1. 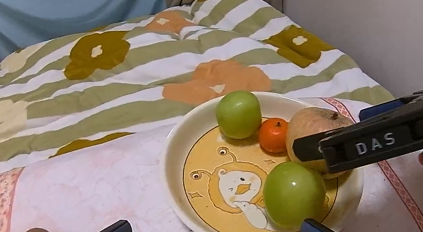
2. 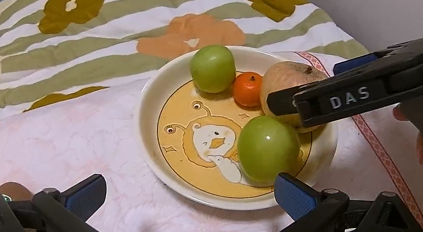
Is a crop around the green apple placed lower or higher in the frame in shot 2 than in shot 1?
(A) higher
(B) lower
A
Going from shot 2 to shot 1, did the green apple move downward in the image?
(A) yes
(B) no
A
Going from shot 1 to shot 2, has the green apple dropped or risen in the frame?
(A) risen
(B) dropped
A
